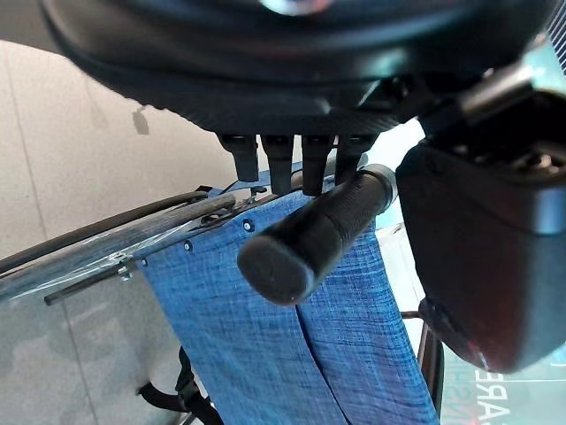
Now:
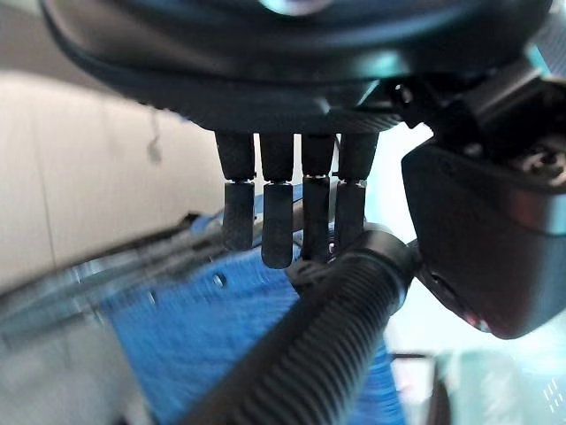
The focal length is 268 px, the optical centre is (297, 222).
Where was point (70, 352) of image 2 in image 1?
[68, 321]
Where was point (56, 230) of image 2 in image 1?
[44, 202]
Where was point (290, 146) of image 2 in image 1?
on the gripper
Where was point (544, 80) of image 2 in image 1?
on the gripper
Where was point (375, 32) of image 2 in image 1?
on the gripper
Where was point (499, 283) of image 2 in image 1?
on the gripper
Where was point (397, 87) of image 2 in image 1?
on the gripper
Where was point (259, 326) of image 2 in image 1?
hidden
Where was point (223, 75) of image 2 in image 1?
on the gripper
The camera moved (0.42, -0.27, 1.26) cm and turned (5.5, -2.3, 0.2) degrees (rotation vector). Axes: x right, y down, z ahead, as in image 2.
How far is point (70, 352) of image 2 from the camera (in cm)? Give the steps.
In image 1: (68, 321)
Lens distortion: small
Corrected for the turn = (68, 321) rotated by (-5.5, 2.3, -0.2) degrees = (78, 348)
Shift in x = 78 − 70 = 8 px, too small to triangulate
Depth ≈ 47.6 cm
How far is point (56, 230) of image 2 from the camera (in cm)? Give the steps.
In image 1: (44, 202)
Lens distortion: small
Corrected for the turn = (44, 202) rotated by (-5.5, 2.3, -0.2) degrees = (64, 229)
Shift in x = 64 − 56 = 8 px, too small to triangulate
Depth ≈ 51.6 cm
